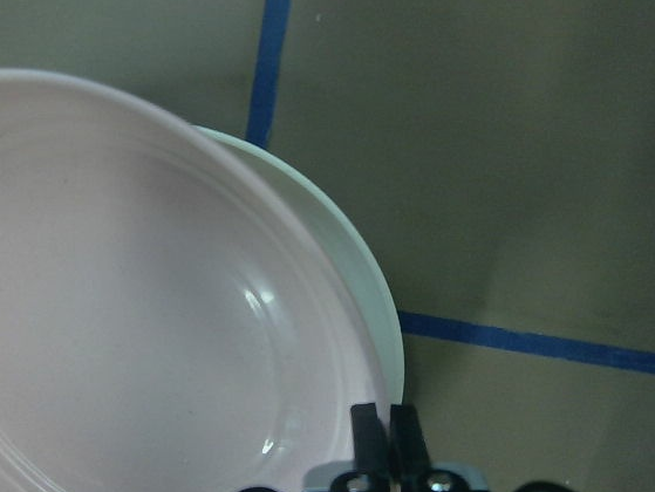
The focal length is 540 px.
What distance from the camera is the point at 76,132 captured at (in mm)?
184

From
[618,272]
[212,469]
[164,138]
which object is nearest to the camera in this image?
[164,138]

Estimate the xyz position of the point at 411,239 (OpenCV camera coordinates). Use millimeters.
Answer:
(37, -3, 234)

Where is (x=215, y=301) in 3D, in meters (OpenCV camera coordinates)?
(-0.041, 0.020, 0.199)

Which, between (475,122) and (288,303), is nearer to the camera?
(288,303)

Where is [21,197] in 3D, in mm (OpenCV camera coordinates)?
(-107, -17, 193)

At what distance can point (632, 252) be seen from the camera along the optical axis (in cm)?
22.9

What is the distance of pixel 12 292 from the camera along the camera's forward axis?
0.662 feet

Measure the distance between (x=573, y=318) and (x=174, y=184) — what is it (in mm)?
177

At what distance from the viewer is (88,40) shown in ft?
0.745

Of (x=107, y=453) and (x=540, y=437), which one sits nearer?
(x=107, y=453)

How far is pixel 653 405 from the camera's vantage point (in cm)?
24.3

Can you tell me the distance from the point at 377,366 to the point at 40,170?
13.4 centimetres

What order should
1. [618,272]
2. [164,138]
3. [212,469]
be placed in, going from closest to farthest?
[164,138]
[212,469]
[618,272]

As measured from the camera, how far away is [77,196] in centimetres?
19.3

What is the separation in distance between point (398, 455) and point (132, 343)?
11.8 cm

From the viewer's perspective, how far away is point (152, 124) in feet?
0.587

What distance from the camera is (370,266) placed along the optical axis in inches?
8.49

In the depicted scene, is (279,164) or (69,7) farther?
(69,7)

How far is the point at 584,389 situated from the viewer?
24.4 centimetres

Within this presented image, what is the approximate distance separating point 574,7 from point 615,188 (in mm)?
75

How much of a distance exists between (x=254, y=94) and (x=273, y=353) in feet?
0.349
